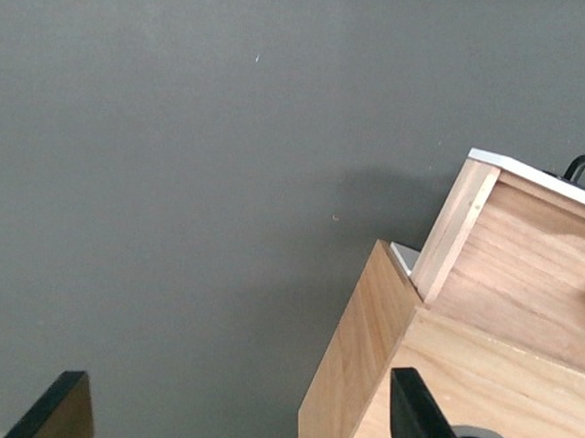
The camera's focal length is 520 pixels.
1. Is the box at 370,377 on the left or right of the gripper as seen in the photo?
right
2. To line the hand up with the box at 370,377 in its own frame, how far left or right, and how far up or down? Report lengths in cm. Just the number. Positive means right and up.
[9.5, -11.2]
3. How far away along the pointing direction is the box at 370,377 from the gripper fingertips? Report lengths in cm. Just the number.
28.2
